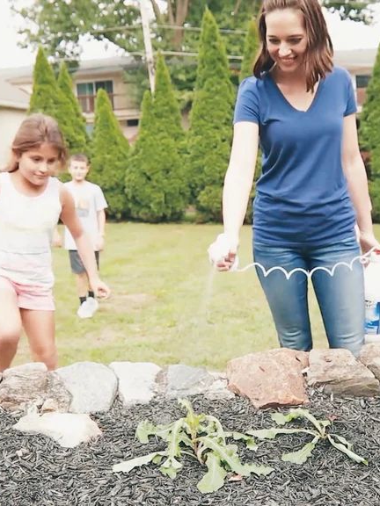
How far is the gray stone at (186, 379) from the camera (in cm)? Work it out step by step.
Edges: (157, 384), (215, 377)
Physical span ≈ 23.9 cm
Span in the image = sqrt((215 - 157)^2 + (384 - 377)^2) = 58 px
Focal length ≈ 620 px
Depth = focal length * physical span / span in the image = 620 * 23.9 / 58 = 255.5 cm
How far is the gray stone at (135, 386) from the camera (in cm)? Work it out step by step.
Edges: (110, 368), (161, 368)
Physical span ≈ 20.9 cm
Span in the image = 161 - 110 = 51 px
Depth = focal length * physical span / span in the image = 620 * 20.9 / 51 = 254.1 cm
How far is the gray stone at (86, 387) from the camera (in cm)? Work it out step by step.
Edges: (58, 375), (116, 375)
Physical span ≈ 23.0 cm
Span in the image = 116 - 58 = 58 px
Depth = focal length * physical span / span in the image = 620 * 23.0 / 58 = 245.9 cm
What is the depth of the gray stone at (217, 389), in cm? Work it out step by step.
Edges: (203, 396), (234, 393)
Physical span ≈ 12.2 cm
Span in the image = sqrt((234 - 203)^2 + (396 - 393)^2) = 31 px
Depth = focal length * physical span / span in the image = 620 * 12.2 / 31 = 244.0 cm
